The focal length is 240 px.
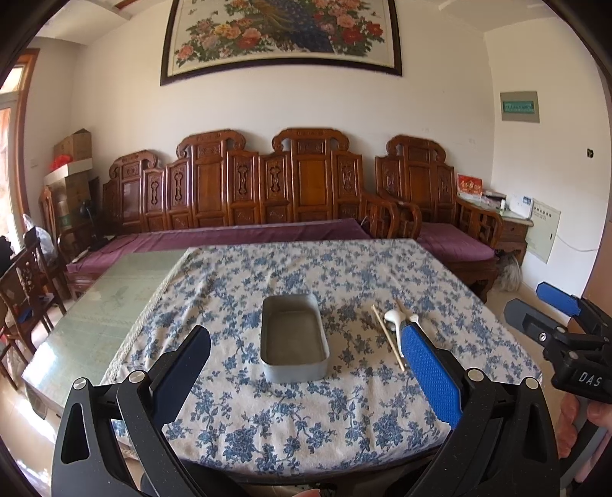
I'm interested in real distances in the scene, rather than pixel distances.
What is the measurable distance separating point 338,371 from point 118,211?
6.589 feet

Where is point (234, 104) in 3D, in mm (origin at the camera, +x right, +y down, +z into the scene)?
(-500, -1094, 1330)

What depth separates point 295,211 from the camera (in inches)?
61.41

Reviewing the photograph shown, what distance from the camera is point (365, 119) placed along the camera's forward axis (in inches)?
56.38

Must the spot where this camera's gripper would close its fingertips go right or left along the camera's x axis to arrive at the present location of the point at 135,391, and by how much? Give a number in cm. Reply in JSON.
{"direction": "left", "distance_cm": 5.9}

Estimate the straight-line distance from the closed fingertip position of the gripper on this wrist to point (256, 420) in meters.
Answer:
0.302

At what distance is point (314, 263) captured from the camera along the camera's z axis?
80.8 centimetres

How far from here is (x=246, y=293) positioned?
646mm

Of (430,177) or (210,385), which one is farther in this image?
(430,177)

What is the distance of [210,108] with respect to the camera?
4.330ft

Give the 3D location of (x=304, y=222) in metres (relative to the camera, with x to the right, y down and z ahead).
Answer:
(-0.009, -0.255, 1.572)

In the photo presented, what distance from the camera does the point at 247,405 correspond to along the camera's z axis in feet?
1.107

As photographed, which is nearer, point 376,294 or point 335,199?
point 376,294

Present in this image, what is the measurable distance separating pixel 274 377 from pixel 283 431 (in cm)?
10.2

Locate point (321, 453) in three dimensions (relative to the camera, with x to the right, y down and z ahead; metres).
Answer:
(0.023, 0.286, 0.262)

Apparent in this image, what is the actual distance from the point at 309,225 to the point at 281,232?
18.8cm

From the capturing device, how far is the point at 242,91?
1.296 meters

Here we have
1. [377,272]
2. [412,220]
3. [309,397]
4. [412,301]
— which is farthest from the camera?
[412,220]

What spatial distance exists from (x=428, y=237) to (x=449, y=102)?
4.140 ft

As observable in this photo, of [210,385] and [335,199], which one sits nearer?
[210,385]

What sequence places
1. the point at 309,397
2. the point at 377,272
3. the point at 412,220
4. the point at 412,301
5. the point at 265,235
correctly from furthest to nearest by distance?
the point at 265,235 > the point at 412,220 > the point at 377,272 > the point at 412,301 > the point at 309,397

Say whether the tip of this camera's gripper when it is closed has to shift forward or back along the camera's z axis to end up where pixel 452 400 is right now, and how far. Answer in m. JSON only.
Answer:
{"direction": "back", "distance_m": 0.070}

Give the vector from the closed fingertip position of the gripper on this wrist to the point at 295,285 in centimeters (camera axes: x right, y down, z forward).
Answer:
(-3.0, 3.9, 55.0)

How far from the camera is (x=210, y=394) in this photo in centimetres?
34.9

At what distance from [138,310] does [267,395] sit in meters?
0.469

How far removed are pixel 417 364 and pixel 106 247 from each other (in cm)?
190.3

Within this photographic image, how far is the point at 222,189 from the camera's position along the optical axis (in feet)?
4.902
